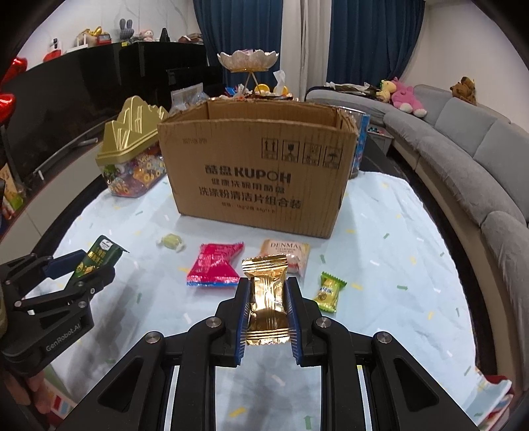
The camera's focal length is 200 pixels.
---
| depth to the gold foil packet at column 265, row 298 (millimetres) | 112 |
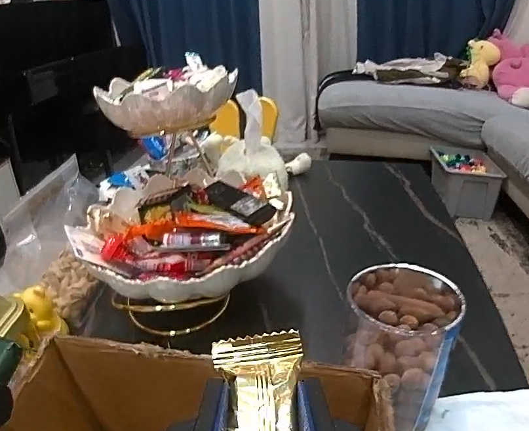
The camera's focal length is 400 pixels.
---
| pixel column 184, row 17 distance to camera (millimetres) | 2302 |
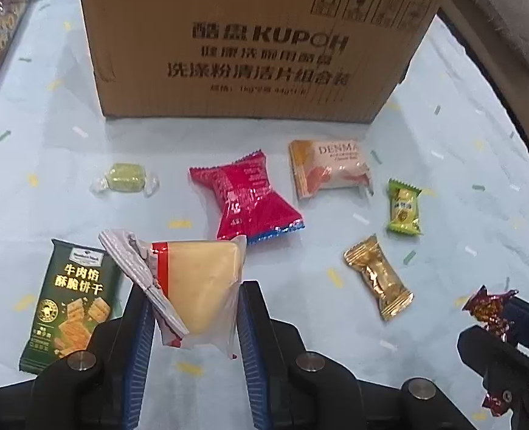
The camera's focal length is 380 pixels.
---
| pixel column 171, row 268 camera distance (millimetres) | 115 |
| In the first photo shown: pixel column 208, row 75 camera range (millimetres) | 1778 |
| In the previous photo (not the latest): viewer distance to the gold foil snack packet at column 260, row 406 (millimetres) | 107 |
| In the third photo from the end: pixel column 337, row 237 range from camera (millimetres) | 277 |
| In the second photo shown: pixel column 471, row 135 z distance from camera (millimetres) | 1626 |
